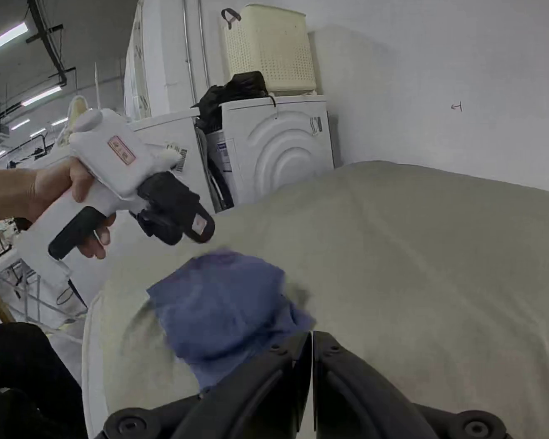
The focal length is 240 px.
> Can you tell how far point column 308, row 81 is from the camera? Report lengths in inches. Round it. Return JSON.
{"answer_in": 42}
> Work out which of point column 263, row 34 and point column 159, row 127 is closer to the camera. Return JSON.
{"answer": "point column 159, row 127"}
> is point column 445, row 377 further away than 2.4 in from cam
Return JSON.
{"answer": true}
> is point column 372, row 210 more distant from the lens than point column 252, row 198
Return JSON.
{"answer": false}
> What's the range from the camera to point column 382, row 323? Report lengths in inches. Round it. Return JSON.
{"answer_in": 9}
